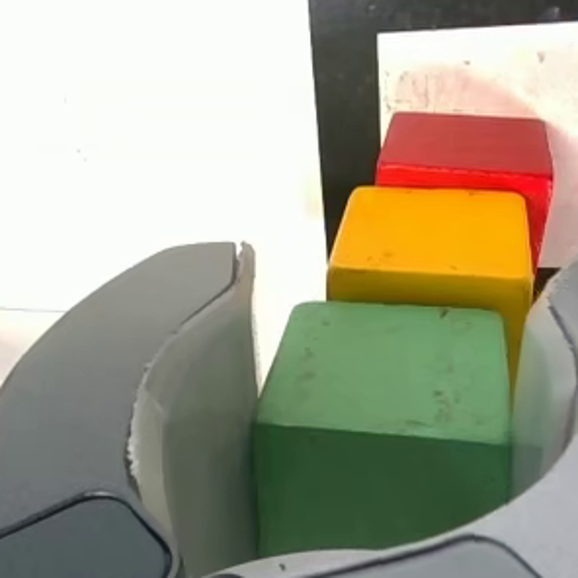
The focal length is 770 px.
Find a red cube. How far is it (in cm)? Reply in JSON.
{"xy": [436, 151], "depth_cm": 18.6}
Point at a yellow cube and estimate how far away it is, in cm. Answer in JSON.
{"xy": [409, 245], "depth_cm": 15.9}
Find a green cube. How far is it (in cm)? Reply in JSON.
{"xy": [383, 418], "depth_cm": 11.7}
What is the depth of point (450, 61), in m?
0.201
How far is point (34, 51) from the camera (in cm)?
22.8
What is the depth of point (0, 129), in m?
0.247
